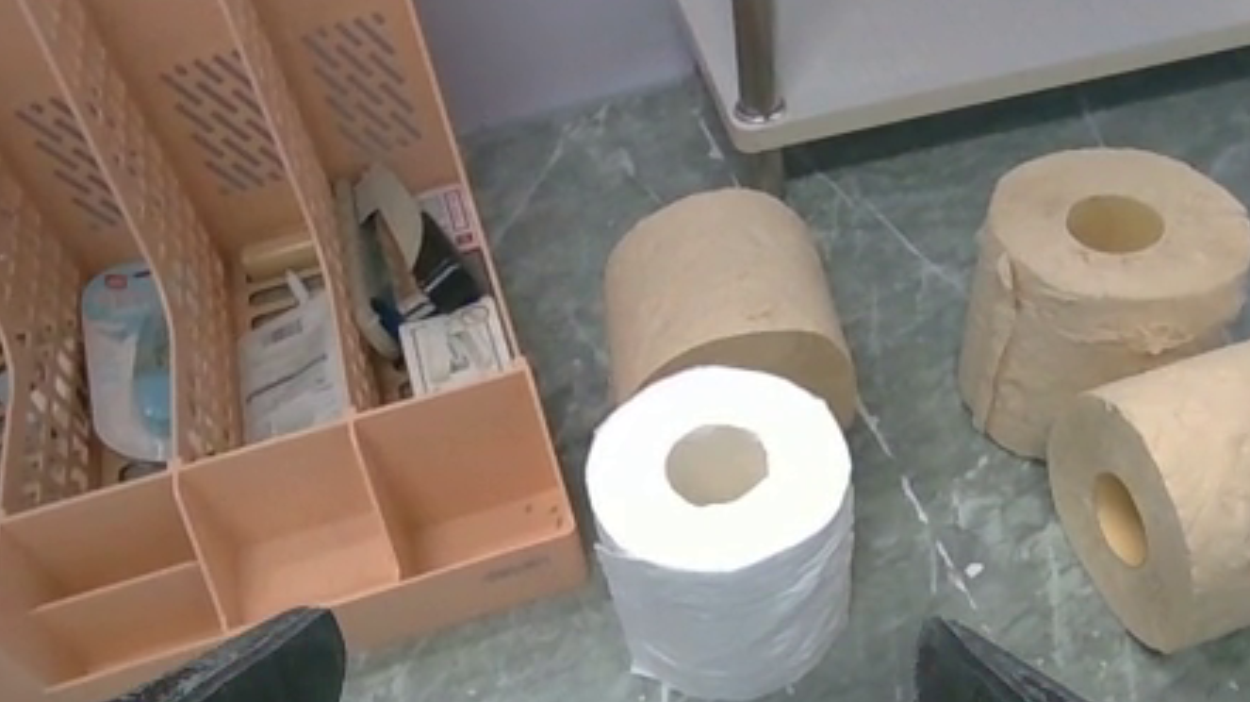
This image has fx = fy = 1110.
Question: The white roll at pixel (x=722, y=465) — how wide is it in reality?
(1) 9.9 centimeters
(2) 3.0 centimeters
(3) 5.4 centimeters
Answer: (1) 9.9 centimeters

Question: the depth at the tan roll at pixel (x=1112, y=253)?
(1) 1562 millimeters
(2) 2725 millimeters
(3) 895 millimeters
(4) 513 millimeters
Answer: (4) 513 millimeters

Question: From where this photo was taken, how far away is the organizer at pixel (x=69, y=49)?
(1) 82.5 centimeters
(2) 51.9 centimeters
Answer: (2) 51.9 centimeters

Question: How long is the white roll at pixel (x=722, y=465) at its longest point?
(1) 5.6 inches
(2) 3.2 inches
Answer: (1) 5.6 inches

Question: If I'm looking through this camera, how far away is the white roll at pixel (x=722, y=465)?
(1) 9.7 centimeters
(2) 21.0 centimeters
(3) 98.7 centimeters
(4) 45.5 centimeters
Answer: (4) 45.5 centimeters

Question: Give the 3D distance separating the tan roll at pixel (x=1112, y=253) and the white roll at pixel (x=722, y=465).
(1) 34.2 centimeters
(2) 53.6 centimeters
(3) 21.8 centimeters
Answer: (3) 21.8 centimeters

